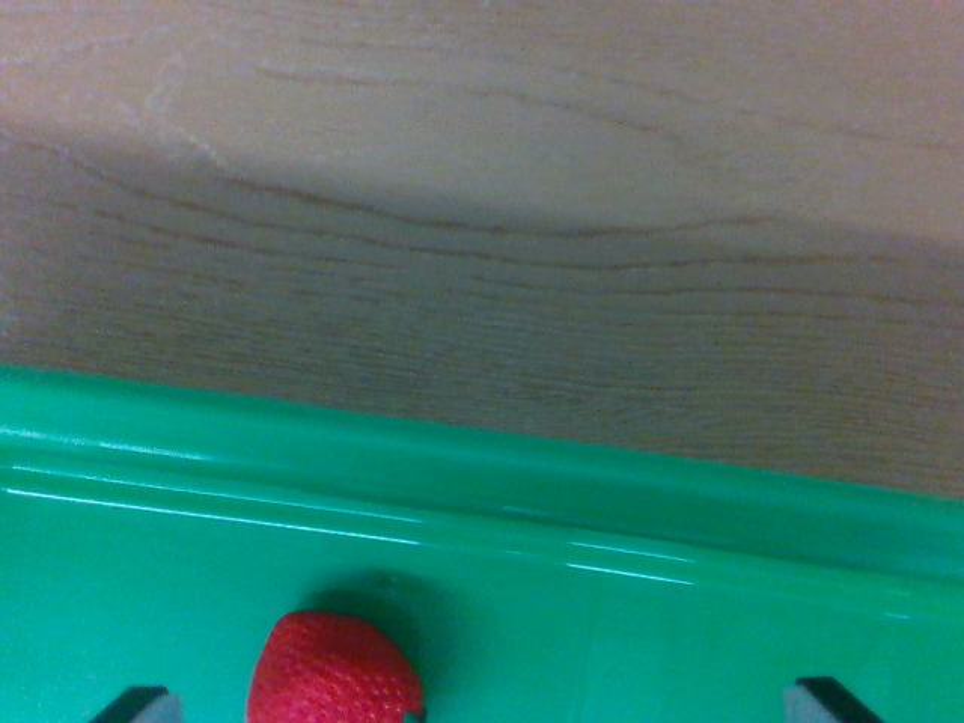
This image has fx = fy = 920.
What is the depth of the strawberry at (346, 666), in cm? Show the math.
Actual span ~ 4.1 cm
Edge pixels: (256, 666), (413, 666)
Apparent span = 413 - 256 = 157 px
Depth = focal length * actual span / apparent span = 920 * 4.1 / 157 = 24.0 cm
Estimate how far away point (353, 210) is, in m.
0.278
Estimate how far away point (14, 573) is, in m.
0.268
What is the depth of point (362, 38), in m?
0.280
